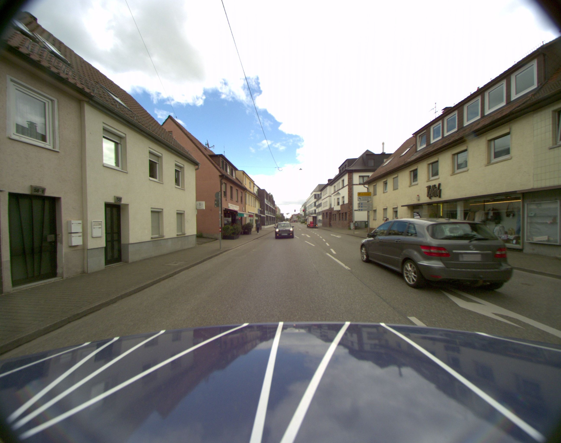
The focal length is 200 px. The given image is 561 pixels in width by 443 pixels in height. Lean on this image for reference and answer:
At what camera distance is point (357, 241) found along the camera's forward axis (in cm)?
1584

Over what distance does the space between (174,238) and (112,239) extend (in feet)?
10.6

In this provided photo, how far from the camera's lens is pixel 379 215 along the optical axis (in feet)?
68.6

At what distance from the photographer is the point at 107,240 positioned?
265 inches

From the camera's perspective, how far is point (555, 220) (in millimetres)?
7121

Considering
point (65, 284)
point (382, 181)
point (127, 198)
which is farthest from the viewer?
point (382, 181)

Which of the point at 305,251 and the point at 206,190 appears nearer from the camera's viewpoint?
the point at 305,251

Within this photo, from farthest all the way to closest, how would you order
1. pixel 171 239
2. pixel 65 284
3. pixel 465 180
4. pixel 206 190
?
1. pixel 206 190
2. pixel 465 180
3. pixel 171 239
4. pixel 65 284

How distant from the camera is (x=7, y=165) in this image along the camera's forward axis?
14.0 ft

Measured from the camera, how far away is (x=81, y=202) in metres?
5.73

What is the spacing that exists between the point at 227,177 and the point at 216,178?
1111 mm

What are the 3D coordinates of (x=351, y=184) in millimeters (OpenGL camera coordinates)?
(10940, 6109, -30886)

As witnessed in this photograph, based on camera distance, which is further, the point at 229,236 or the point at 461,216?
the point at 229,236

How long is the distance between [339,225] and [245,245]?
84.1 ft

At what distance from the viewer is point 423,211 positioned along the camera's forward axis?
14.0m

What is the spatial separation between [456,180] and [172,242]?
16006 millimetres

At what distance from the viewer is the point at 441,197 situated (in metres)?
12.4

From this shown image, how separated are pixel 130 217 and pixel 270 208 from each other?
5114 cm

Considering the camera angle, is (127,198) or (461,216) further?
(461,216)

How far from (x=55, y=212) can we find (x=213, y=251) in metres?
6.85

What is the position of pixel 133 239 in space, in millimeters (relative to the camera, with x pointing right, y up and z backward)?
(-5630, -593, -7487)

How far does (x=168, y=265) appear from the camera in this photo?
763 cm

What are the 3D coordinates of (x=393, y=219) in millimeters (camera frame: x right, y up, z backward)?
(10314, 430, -18108)
